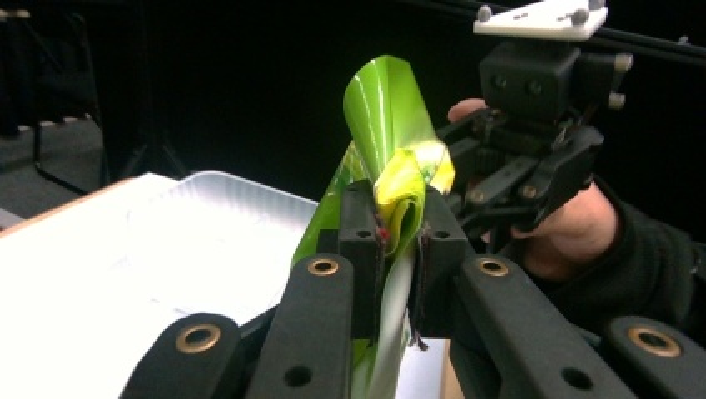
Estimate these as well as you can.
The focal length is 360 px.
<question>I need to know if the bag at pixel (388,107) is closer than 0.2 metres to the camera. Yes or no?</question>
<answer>yes</answer>
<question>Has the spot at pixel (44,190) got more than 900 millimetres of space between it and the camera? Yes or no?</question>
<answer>yes</answer>
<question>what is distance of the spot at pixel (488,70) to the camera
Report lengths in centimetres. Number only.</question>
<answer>20.3</answer>
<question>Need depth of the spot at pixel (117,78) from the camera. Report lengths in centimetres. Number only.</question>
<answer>126.7</answer>
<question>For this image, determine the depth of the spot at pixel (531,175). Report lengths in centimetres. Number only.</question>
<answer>17.4</answer>
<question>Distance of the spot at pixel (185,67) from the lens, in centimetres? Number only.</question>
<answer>123.3</answer>
